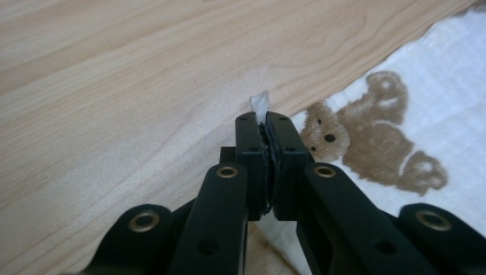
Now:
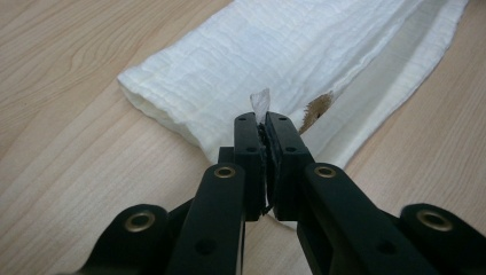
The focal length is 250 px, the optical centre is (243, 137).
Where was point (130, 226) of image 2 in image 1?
on the gripper
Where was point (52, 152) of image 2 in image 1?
out of view
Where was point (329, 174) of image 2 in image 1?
on the gripper
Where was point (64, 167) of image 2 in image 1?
out of view
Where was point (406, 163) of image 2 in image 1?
out of view
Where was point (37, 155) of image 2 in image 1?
out of view
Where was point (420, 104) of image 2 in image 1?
out of view
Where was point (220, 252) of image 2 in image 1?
on the gripper
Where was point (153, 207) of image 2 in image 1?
on the gripper
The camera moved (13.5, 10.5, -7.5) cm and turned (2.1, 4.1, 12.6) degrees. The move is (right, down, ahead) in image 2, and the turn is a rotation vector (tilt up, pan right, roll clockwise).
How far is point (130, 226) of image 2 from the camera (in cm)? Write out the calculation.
Match in image 1: it moves with the camera, so can't triangulate
Depth ≈ 5.8 cm
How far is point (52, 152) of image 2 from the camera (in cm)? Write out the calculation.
Match in image 1: out of view, so can't triangulate
Depth ≈ 14.8 cm
